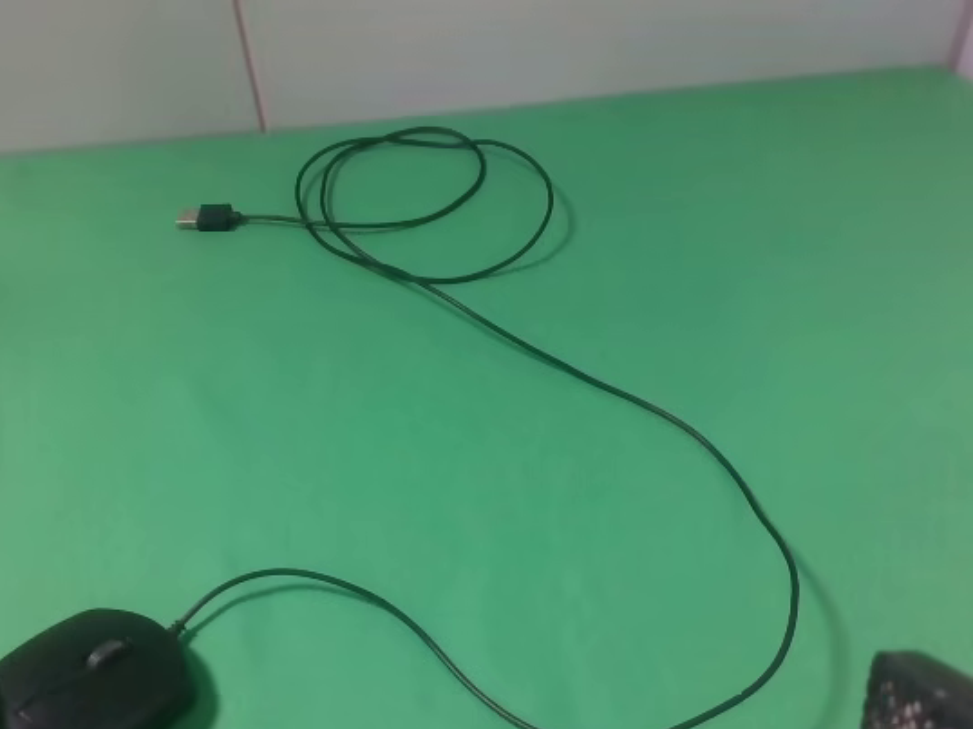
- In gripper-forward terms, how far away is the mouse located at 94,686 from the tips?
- 0.224m in the pointing direction.
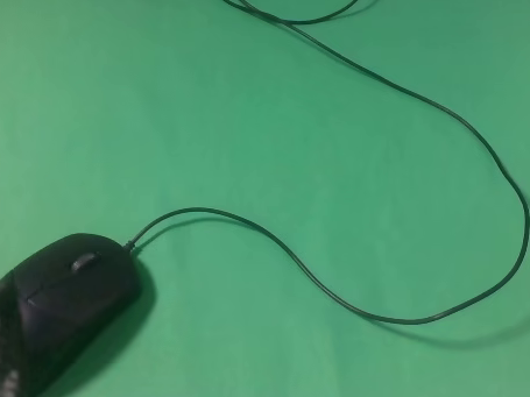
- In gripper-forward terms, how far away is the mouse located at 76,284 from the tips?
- 0.224m in the pointing direction.
